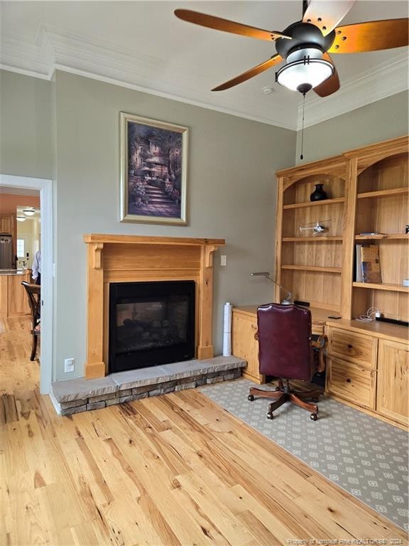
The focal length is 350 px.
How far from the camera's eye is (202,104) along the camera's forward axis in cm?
387

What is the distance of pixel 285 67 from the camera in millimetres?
2045

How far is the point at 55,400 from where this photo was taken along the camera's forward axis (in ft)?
10.1

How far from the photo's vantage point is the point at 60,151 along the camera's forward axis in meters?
3.15

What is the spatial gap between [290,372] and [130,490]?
1.54m

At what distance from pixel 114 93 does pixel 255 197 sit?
76.6 inches

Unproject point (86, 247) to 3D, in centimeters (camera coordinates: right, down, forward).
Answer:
(-110, -24, 329)

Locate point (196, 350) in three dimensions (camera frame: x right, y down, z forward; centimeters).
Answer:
(-9, 88, 396)

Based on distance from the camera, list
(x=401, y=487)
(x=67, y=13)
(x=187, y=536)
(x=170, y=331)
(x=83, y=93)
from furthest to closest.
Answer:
(x=170, y=331), (x=83, y=93), (x=67, y=13), (x=401, y=487), (x=187, y=536)

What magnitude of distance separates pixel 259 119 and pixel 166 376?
3176mm

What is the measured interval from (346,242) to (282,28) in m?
1.99

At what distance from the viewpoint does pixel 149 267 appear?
3645 millimetres

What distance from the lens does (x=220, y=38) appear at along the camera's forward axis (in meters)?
2.96

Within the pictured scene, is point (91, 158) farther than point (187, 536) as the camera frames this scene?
Yes

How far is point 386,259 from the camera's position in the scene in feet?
11.6

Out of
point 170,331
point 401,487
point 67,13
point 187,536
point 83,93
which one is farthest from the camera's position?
point 170,331

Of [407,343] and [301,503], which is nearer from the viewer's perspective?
[301,503]

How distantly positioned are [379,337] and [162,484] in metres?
2.06

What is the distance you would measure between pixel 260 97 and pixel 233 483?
3830 millimetres

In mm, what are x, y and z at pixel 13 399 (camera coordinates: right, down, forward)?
(-1771, 1171, 3262)

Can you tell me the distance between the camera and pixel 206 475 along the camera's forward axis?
7.33ft

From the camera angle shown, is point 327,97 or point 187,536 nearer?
point 187,536

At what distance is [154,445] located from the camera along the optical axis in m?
2.55
